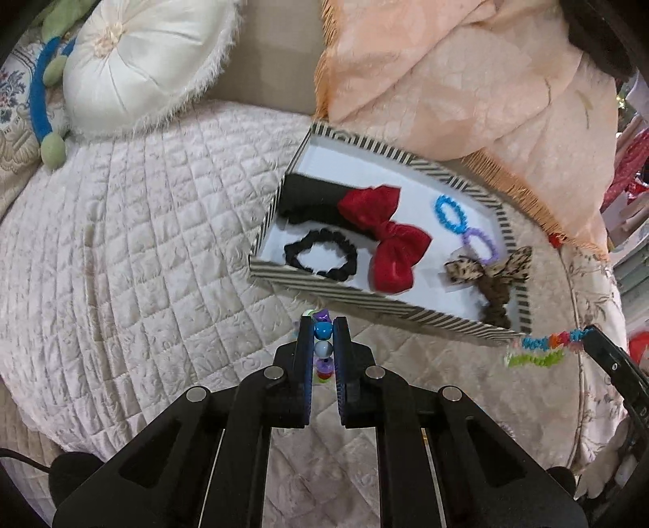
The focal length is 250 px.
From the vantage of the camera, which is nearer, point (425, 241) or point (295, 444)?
point (295, 444)

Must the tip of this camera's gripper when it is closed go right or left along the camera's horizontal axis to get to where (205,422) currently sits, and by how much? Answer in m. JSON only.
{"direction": "left", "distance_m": 0.035}

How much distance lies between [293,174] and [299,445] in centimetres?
24.5

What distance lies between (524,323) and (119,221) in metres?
0.50

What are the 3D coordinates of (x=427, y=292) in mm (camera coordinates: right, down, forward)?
(115, 28, 253)

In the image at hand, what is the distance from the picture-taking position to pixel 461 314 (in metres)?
0.25

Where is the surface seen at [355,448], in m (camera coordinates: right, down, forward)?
(0.028, 0.147, 0.162)

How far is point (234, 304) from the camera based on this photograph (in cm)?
20.5

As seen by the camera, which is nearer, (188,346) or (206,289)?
(188,346)

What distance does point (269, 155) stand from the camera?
31.1 centimetres

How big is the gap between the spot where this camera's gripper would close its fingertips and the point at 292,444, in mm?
107

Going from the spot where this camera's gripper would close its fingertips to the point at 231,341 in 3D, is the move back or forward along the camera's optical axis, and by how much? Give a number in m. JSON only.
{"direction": "forward", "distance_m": 0.057}

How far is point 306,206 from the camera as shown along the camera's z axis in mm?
237

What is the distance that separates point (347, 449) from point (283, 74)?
0.55 metres

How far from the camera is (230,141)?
31.3 centimetres

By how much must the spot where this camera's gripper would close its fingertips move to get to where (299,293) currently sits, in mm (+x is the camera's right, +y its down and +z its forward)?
(-19, -11, 93)

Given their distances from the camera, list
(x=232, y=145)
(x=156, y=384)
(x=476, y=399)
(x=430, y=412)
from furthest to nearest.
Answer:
1. (x=232, y=145)
2. (x=476, y=399)
3. (x=156, y=384)
4. (x=430, y=412)

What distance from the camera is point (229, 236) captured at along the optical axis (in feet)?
0.78

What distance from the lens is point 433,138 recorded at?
0.35 meters

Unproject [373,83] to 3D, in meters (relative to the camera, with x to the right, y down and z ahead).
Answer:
(0.082, -0.286, 0.310)

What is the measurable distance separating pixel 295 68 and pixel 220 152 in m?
0.23

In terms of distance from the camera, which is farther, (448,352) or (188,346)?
(448,352)

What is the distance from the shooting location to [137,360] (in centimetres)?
15.6

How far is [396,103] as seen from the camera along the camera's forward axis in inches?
13.45

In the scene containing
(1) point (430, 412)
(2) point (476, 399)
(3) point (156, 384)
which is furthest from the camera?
(2) point (476, 399)

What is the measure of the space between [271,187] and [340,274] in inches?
5.37

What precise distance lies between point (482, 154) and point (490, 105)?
0.317 feet
